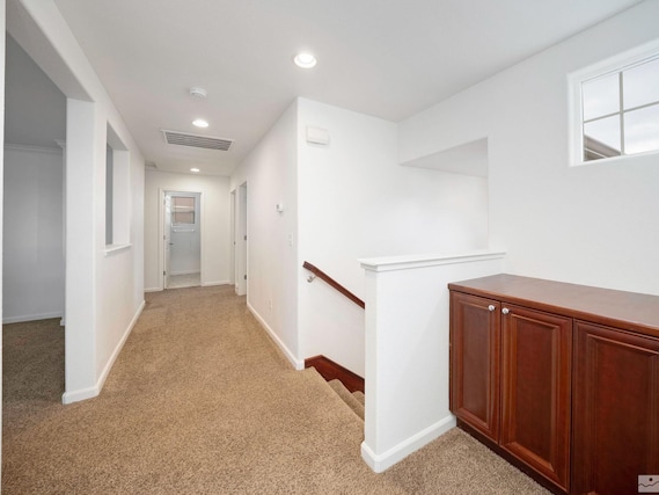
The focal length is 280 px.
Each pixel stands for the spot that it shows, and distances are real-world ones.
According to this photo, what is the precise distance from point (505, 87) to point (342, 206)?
5.32 feet

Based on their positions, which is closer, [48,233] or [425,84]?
[425,84]

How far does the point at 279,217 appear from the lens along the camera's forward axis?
9.85 ft

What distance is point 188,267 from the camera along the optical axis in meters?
7.48

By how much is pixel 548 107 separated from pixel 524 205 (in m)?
0.67

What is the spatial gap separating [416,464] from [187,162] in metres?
5.36

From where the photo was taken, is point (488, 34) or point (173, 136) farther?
point (173, 136)

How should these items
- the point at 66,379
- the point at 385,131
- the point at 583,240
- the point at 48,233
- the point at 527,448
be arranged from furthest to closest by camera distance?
the point at 48,233
the point at 385,131
the point at 66,379
the point at 583,240
the point at 527,448

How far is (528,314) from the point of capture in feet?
4.40

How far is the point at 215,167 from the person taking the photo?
5.42m

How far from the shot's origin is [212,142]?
12.6ft

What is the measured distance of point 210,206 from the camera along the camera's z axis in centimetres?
618

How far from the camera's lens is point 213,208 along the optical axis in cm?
621

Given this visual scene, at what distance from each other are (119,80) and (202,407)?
8.62ft

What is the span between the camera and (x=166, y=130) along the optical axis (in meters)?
3.40

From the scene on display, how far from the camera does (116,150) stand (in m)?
3.34

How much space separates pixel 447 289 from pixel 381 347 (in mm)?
586

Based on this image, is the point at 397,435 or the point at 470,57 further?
the point at 470,57

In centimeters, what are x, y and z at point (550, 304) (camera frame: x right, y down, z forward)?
(103, 26, 127)

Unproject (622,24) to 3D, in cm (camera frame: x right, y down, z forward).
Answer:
(166, -126, 152)

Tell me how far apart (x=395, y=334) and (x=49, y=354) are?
11.4 feet

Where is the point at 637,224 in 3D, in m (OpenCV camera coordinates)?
(1.71, -0.13, 1.49)

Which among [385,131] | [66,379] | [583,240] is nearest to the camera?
[583,240]
